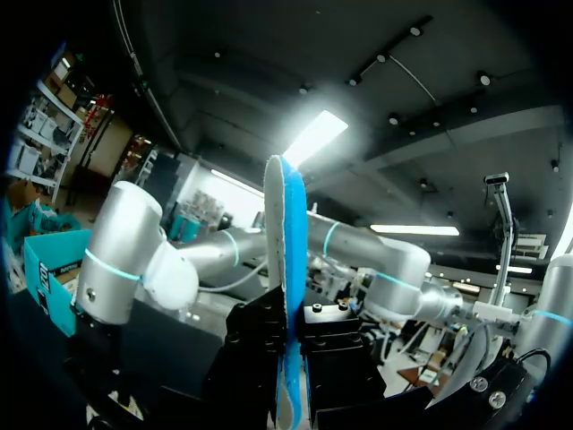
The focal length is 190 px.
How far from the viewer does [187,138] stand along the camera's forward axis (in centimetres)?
391.2

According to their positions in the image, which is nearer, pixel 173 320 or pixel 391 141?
pixel 173 320

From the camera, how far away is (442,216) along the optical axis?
3162mm

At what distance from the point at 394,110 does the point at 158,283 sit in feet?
8.243

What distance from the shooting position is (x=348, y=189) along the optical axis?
154.44 inches

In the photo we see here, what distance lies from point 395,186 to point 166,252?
3.327 m

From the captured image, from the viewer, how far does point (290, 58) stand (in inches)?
63.25

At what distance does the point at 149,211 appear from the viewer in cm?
20.2

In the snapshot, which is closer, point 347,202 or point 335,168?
point 335,168

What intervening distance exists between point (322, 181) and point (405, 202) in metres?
1.716

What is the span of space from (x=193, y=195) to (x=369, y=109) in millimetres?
4346

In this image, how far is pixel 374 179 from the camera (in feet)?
9.783

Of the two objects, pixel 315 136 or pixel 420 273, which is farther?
pixel 315 136

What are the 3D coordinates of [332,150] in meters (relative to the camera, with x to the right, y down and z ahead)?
(0.679, -1.182, 2.988)

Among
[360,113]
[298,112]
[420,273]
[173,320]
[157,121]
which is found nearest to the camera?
[420,273]

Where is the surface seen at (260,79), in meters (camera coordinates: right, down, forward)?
(-0.426, -1.923, 2.035)

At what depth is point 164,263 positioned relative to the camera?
23.2 cm

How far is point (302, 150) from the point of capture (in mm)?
2442

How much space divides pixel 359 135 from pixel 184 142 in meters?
4.110

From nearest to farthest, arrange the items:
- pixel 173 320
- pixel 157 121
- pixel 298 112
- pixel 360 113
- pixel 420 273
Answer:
pixel 420 273
pixel 173 320
pixel 360 113
pixel 298 112
pixel 157 121

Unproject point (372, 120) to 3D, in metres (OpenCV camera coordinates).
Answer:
(1.048, -1.298, 2.058)

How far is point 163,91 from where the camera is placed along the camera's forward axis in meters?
2.249

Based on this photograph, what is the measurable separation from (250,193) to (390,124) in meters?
3.749
